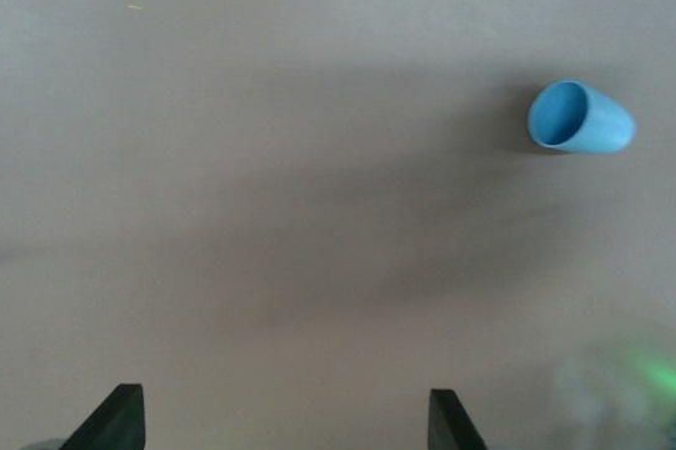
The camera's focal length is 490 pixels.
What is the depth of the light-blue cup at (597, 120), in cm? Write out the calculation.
Physical size ~ 12.0 cm
Opposite edges: (531, 108), (634, 128)
Apparent size = sqrt((634 - 531)**2 + (128 - 108)**2) = 105 px
Depth = focal length * physical size / apparent size = 490 * 12.0 / 105 = 56.0 cm
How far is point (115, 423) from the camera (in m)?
0.13
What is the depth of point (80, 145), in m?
0.45
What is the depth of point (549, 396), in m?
0.78
